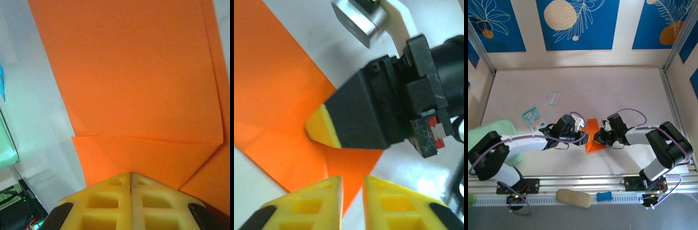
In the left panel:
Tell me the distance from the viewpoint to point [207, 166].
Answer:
5.7 cm
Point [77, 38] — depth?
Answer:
9.3 cm
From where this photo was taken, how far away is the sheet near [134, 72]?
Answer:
7.0 cm
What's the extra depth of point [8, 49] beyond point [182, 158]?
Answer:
14.4 cm
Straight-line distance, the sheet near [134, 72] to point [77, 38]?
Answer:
4.1 cm
